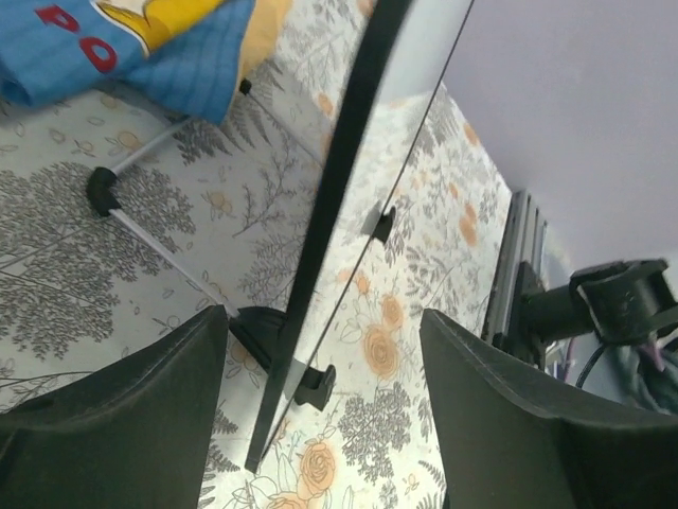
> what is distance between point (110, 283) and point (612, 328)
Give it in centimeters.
48.0 centimeters
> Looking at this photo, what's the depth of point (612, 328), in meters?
0.478 meters
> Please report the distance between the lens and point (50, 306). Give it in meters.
0.190 meters
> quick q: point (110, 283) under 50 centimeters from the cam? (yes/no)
Yes
